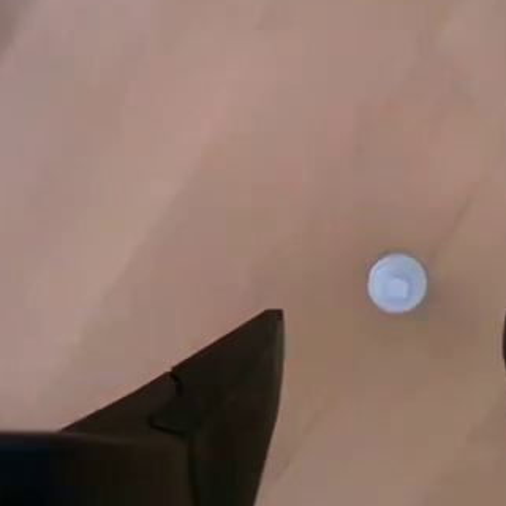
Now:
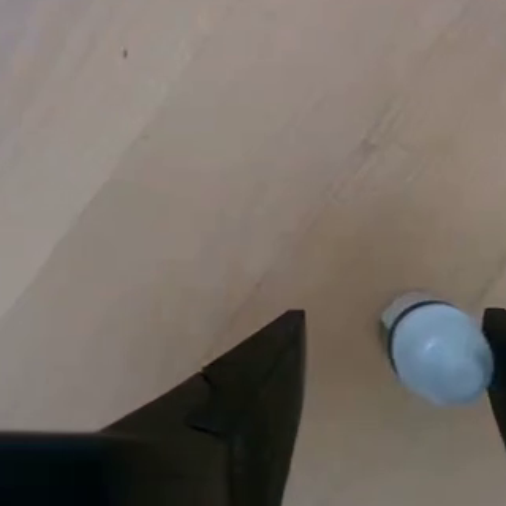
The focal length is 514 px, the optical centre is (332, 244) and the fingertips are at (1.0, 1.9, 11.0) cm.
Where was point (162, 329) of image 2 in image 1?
[215, 289]
